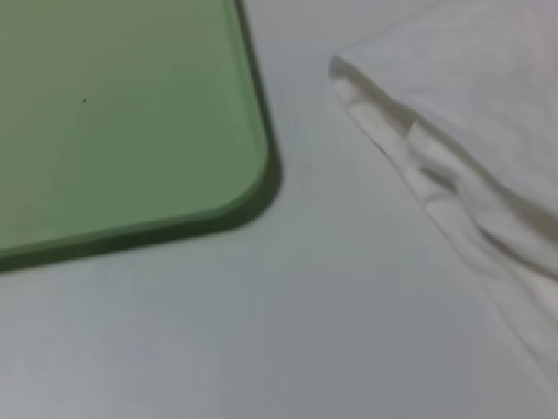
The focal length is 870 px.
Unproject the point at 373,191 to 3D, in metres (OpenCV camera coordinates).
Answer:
(0.043, -0.008, 0.400)

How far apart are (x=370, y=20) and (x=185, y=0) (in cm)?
9.6

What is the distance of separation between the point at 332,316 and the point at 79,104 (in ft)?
0.540

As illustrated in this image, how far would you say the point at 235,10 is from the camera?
45.6 centimetres

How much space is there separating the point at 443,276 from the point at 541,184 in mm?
57

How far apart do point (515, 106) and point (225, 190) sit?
13.8 centimetres

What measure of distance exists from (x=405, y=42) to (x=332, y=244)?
10.6 centimetres

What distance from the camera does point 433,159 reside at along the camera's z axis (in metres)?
0.398

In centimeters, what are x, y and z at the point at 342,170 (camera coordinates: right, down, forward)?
(2.9, -1.8, 40.6)

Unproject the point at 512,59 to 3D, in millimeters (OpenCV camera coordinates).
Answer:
(109, -70, 422)

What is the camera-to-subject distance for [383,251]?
38.2 cm

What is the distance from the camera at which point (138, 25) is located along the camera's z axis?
45.0cm

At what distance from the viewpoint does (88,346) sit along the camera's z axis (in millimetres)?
361

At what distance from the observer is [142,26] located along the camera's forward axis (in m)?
0.449

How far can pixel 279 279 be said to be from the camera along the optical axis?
14.81 inches

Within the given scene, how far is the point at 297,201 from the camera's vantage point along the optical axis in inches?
15.61

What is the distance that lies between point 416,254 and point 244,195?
0.081 meters

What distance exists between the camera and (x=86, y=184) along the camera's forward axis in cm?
40.1
